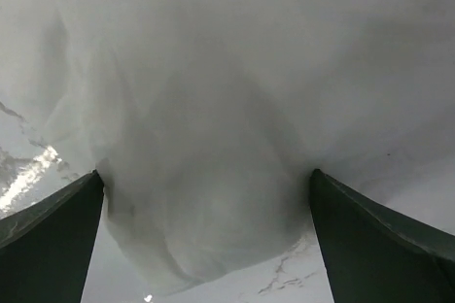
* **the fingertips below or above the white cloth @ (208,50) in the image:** Below.
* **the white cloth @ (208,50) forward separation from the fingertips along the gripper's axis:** 18 mm.
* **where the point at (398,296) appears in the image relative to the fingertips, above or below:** Below.
